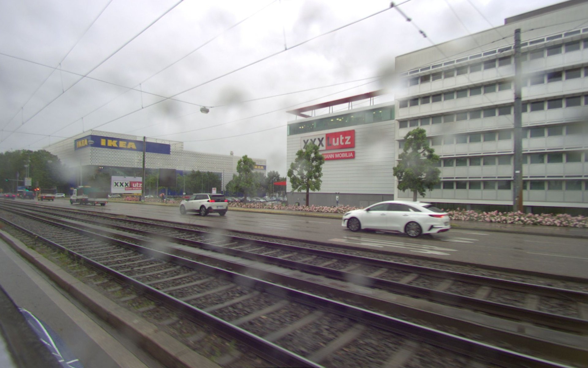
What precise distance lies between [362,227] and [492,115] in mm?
41325

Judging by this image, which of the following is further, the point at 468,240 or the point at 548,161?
the point at 548,161

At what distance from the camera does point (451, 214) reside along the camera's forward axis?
38.7 ft

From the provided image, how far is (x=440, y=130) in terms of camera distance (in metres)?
48.4

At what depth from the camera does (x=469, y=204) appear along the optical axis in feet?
150

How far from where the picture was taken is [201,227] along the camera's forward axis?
564 inches

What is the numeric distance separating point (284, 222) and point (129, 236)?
8.99m

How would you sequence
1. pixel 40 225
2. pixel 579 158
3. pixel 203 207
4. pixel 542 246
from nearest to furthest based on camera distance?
pixel 542 246, pixel 40 225, pixel 203 207, pixel 579 158

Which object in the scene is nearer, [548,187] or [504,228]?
[504,228]

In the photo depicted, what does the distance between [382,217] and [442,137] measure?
41528 mm

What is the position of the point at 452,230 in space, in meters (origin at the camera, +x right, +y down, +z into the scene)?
(6.19, 1.74, 11.58)

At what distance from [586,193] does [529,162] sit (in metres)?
6.74

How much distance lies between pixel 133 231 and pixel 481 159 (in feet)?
155

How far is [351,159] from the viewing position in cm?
7869

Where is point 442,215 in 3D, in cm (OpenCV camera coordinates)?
(577, 119, 1155)

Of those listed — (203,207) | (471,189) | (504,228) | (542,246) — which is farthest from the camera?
(471,189)

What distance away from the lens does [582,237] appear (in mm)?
12700

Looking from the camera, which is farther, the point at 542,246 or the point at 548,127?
the point at 548,127

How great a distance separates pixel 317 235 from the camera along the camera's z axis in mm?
12675

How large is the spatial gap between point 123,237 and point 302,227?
814 cm

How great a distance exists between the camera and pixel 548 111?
39601 mm

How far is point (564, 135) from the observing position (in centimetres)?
3843

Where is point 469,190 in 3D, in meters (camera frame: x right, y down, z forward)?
(26.81, 1.05, 45.49)
